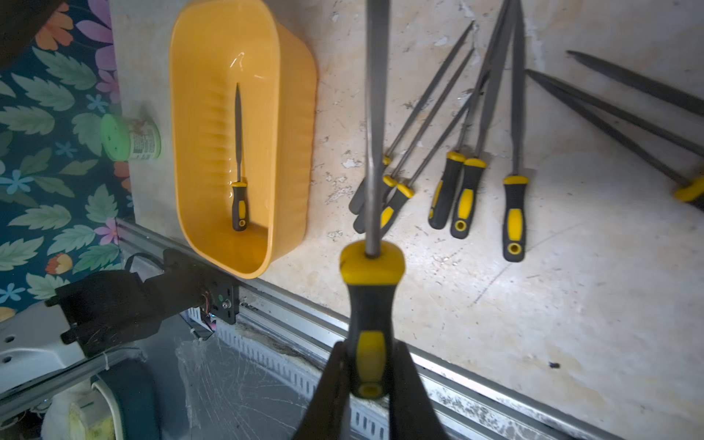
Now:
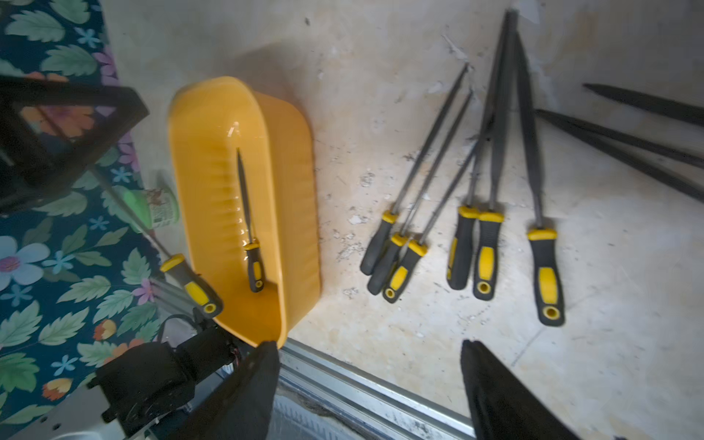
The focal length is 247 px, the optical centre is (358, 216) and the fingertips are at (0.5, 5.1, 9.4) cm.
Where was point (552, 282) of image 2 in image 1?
[518, 222]
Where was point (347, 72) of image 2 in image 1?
[362, 17]
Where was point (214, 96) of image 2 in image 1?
[226, 14]
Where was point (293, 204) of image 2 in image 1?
[293, 137]
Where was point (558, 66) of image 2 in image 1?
[549, 32]
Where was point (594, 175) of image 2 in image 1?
[564, 132]
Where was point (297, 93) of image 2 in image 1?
[308, 33]
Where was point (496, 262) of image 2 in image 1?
[474, 206]
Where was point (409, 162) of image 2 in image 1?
[408, 110]
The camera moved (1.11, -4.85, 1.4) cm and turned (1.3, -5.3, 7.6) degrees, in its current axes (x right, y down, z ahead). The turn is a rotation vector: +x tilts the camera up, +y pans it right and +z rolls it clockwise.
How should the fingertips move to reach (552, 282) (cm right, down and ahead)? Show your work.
In image 1: (518, 222)
Lens distortion: small
Corrected for the turn = (518, 222) rotated by (-1.3, 5.3, -7.6) degrees = (552, 204)
Disparity in y = 204 - 282 = -78 px
Pixels from centre = 204 - 216 = -12 px
Depth = (focal length · move down - pixels from centre · move ahead) / disparity = (247 · (-4.85) - (-12) · 1.4) / (-78) = (-1197.95 - (-16.8)) / (-78) = -1181.15 / (-78) = 15.1 cm
Right of the camera ≈ 11.8 cm
Down from the camera ≈ 3.8 cm
Offset = (right, down, depth) - fingertips = (11.8, 3.8, 15.1) - (0.5, 5.1, 9.4) = (11.3, -1.3, 5.7) cm
Would closing now pinch that exact spot? no
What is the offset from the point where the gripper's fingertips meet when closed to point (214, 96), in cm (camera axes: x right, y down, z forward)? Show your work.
In image 1: (226, 14)
Lens distortion: small, but non-square pixels can throw off triangulation
Estimated depth ≈ 24.4 cm
Right of the camera ≈ -14.3 cm
Down from the camera ≈ -11.1 cm
Offset = (right, down, depth) - fingertips = (-14.3, -11.1, 24.4) - (0.5, 5.1, 9.4) = (-14.8, -16.2, 15.0) cm
Would closing now pinch that exact spot? no
